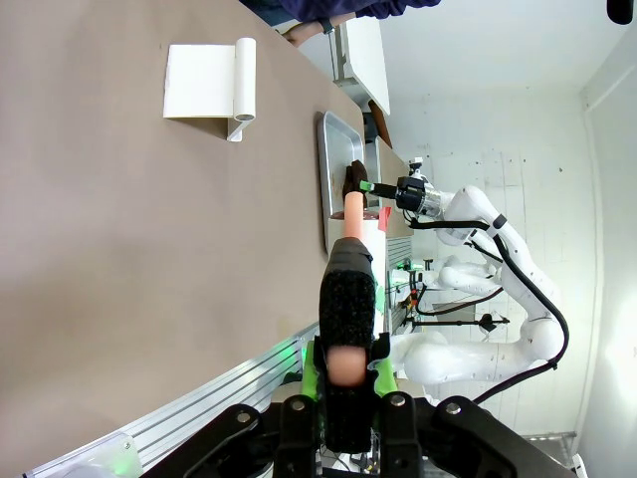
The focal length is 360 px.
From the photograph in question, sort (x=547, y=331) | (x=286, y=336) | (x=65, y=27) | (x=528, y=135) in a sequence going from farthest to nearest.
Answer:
(x=528, y=135) > (x=547, y=331) > (x=286, y=336) > (x=65, y=27)

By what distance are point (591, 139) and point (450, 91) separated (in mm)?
1587

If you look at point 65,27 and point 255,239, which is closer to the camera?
point 65,27

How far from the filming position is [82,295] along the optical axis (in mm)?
283

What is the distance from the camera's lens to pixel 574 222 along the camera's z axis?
2.97 metres

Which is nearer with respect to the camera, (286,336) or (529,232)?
(286,336)

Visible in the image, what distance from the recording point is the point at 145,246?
0.36 metres

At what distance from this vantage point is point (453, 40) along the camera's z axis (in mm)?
2437

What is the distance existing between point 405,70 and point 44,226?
3.37m

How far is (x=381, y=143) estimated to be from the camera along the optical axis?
2.27 metres

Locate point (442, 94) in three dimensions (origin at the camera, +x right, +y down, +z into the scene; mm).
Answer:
(1294, -1566, 3398)

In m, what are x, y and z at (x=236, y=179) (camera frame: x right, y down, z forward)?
(-0.122, -0.095, 0.518)

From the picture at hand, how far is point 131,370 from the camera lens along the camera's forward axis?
0.33 meters

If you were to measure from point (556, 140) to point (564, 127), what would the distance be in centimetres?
17.4

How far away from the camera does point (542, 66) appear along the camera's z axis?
8.203 ft

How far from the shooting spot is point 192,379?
16.22 inches

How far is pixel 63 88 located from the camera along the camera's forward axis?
0.26 m

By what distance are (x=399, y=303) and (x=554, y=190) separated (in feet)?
7.27

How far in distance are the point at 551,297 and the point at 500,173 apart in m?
2.90

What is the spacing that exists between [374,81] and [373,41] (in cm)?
25.0

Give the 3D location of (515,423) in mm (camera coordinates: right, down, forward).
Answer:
(2224, 2035, 3298)

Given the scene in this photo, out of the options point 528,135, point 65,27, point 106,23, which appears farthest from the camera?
point 528,135
